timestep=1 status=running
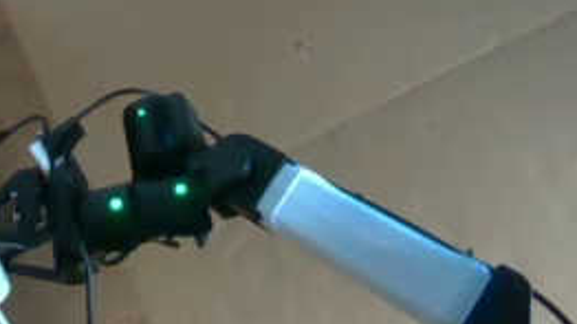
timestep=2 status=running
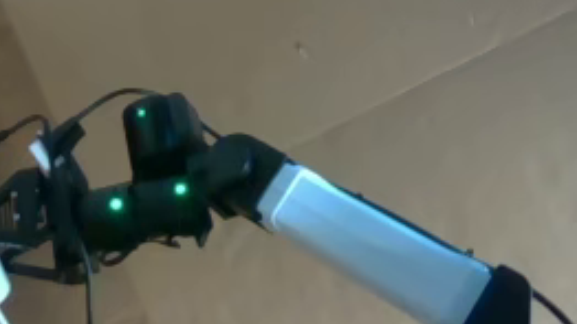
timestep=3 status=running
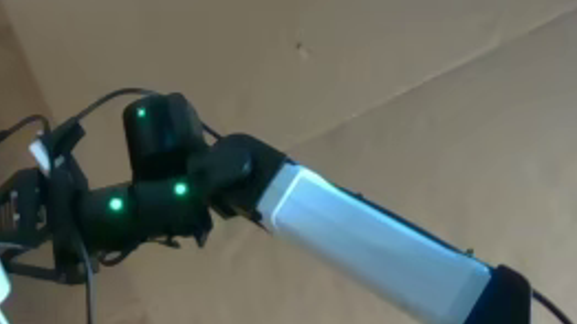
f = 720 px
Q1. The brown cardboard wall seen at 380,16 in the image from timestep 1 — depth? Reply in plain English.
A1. In camera coordinates, the brown cardboard wall seen at 380,16 in the image from timestep 1 has a depth of 964 millimetres.

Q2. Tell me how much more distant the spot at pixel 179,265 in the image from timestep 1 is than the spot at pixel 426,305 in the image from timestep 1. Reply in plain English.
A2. The additional distance from the camera to the spot at pixel 179,265 in the image from timestep 1, beyond the spot at pixel 426,305 in the image from timestep 1, is 499 millimetres.

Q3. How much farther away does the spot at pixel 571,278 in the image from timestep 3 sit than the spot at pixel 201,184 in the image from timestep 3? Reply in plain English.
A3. With the spot at pixel 201,184 in the image from timestep 3 set to zero depth, the spot at pixel 571,278 in the image from timestep 3 sits at 378 millimetres.

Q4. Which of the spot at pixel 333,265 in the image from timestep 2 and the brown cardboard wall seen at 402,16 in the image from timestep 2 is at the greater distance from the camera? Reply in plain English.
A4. Of the spot at pixel 333,265 in the image from timestep 2 and the brown cardboard wall seen at 402,16 in the image from timestep 2, the one farther from the camera is the brown cardboard wall seen at 402,16 in the image from timestep 2.

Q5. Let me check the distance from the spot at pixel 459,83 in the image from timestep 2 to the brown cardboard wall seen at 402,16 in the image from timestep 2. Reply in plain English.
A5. A string stretched from the spot at pixel 459,83 in the image from timestep 2 to the brown cardboard wall seen at 402,16 in the image from timestep 2 would measure 112 millimetres.

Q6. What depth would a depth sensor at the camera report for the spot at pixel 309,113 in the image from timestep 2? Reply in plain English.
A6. In camera coordinates, the spot at pixel 309,113 in the image from timestep 2 has a depth of 985 millimetres.

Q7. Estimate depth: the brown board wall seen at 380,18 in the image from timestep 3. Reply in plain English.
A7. The estimated depth of the brown board wall seen at 380,18 in the image from timestep 3 from the camera is 964 millimetres.

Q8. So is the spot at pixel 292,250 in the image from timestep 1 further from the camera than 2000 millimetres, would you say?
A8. no

